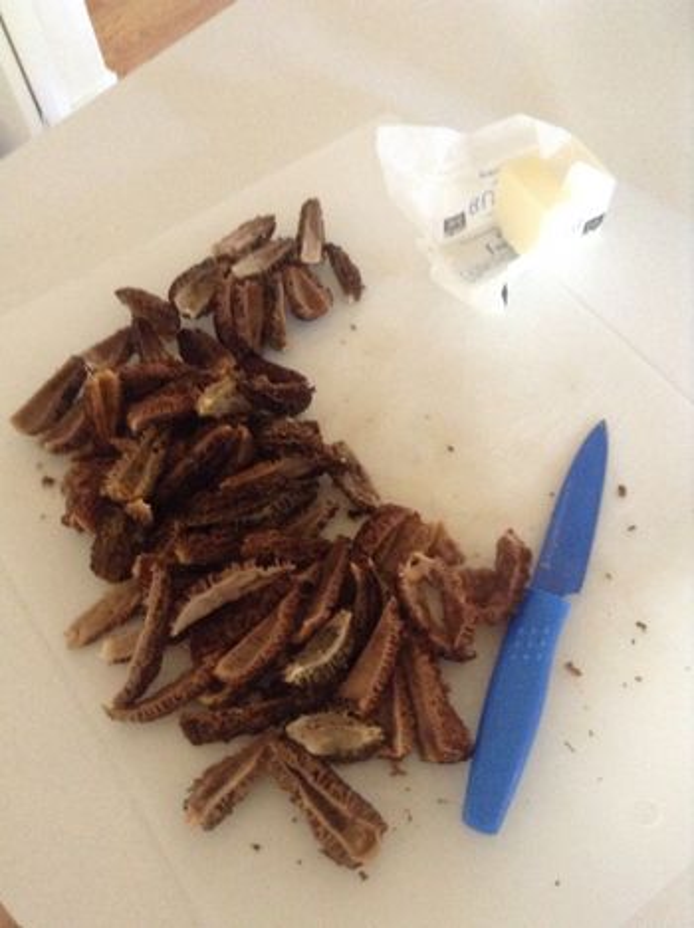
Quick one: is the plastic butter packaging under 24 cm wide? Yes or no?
yes
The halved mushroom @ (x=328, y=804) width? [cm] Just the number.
2.3
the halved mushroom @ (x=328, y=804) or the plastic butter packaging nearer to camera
halved mushroom
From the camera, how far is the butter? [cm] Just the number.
80.6
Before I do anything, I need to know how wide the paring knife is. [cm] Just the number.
2.3
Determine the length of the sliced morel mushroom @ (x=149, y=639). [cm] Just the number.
6.3
